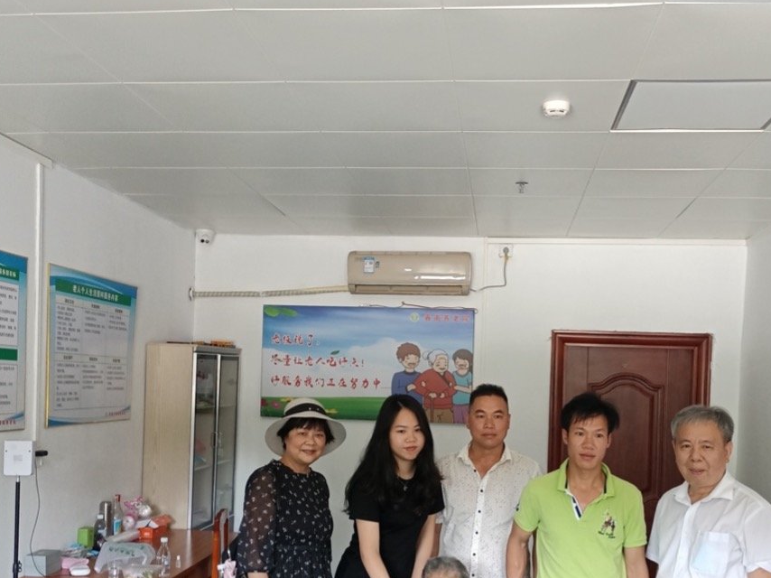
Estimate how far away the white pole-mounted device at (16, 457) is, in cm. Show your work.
Endpoints: (18, 440), (18, 479)
Real span ≈ 14.4 cm
Apparent span = 479 - 440 = 39 px
Focal length ≈ 750 px
Depth = focal length × real span / apparent span = 750 × 14.4 / 39 = 276.9 cm
